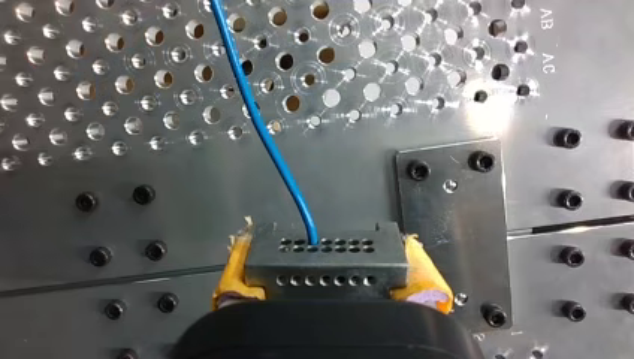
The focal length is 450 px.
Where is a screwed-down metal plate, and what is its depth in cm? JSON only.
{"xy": [452, 202], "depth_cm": 22.3}
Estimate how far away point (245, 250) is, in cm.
12.2
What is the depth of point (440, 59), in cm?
21.4
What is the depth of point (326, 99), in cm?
22.0
